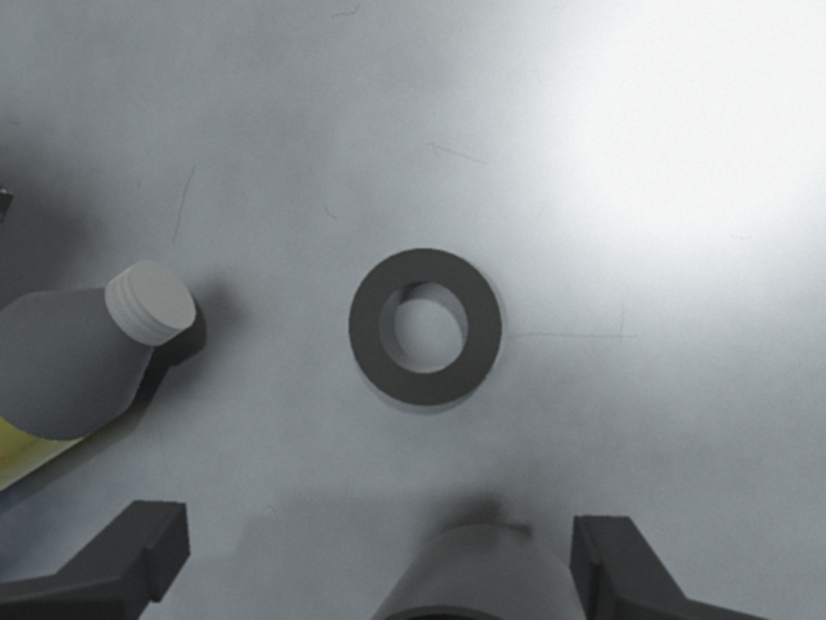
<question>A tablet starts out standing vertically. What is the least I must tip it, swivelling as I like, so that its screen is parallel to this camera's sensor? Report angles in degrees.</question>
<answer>75</answer>
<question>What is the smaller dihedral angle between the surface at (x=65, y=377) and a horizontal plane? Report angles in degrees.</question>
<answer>41</answer>
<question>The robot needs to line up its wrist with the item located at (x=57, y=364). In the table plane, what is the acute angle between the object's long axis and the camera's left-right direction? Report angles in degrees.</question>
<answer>30</answer>
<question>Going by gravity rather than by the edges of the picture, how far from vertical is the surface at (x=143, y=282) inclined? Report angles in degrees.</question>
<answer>0</answer>
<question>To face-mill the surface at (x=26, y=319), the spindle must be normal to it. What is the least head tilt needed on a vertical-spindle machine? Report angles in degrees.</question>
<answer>40</answer>
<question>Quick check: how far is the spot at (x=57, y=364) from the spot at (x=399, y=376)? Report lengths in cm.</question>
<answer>12.1</answer>
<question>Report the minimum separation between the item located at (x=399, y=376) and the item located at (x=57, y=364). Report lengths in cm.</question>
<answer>6.3</answer>
